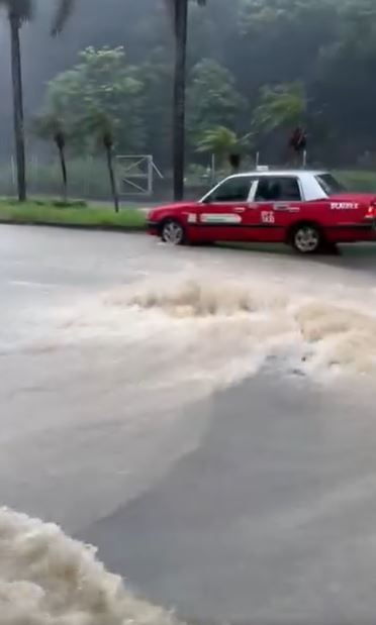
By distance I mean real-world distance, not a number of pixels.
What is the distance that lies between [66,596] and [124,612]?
10.0 inches

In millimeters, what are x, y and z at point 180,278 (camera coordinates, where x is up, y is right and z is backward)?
(452, -100, -11445)

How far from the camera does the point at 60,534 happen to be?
3959 millimetres

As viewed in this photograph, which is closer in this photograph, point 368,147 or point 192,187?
point 192,187

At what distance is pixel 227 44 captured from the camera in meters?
35.4

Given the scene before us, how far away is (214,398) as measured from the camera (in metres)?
6.23

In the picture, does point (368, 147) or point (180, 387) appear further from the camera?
point (368, 147)

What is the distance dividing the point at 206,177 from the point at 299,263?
480 inches

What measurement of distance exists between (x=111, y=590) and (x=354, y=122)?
31021mm

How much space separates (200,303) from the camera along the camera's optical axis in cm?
963

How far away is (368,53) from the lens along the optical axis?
3159cm

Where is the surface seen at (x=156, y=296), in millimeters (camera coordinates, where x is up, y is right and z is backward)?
(186, -366, -9992)

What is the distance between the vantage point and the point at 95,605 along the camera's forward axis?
3344mm

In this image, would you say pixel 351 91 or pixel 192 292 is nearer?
pixel 192 292

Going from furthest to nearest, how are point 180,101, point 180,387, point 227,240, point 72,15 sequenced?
point 72,15, point 180,101, point 227,240, point 180,387

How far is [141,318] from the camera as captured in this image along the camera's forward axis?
8.94 meters

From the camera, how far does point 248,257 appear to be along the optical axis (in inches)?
545

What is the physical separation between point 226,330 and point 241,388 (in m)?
1.86

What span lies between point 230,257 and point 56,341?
624cm

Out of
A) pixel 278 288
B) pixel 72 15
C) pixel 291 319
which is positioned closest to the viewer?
pixel 291 319

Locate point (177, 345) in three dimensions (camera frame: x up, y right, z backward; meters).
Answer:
(-0.30, -0.09, -7.78)

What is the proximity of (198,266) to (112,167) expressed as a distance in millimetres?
11781

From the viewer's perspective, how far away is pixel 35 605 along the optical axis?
3.32m
